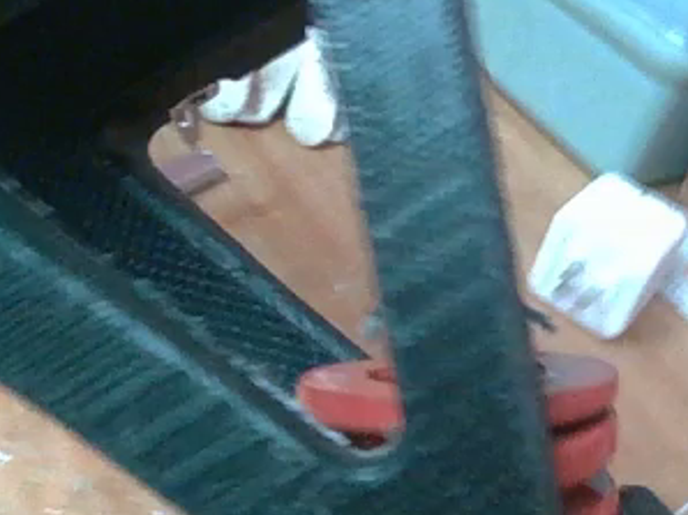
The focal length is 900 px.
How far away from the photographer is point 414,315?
0.06 metres

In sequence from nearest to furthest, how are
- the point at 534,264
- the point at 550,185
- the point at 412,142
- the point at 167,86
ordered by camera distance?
the point at 412,142 < the point at 167,86 < the point at 534,264 < the point at 550,185

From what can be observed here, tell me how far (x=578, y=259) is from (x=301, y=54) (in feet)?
0.70

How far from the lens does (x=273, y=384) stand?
0.314 feet

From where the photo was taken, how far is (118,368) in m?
0.06

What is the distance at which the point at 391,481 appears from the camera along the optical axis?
0.208 ft

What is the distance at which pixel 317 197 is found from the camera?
494mm

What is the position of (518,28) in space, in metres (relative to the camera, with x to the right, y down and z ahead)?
(0.118, -0.154, 0.589)

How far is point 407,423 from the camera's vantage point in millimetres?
62

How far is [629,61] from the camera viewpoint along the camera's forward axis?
51.0 centimetres

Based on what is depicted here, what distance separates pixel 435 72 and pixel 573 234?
0.40 meters

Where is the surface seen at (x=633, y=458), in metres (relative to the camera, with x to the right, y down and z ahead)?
(0.132, 0.091, 0.397)

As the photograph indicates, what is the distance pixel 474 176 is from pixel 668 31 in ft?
1.57

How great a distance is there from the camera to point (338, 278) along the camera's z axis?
0.45 meters

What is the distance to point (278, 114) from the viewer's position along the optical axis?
54.5cm

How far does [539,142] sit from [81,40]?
1.699ft

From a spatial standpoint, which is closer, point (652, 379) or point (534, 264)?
point (652, 379)

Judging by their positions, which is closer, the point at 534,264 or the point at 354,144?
the point at 354,144

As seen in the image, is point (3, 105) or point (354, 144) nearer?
point (354, 144)

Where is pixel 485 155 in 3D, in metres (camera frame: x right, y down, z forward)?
(0.009, -0.007, 0.058)

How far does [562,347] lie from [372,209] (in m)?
0.40

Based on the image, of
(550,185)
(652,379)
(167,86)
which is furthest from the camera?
(550,185)

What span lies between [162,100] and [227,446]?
56 millimetres
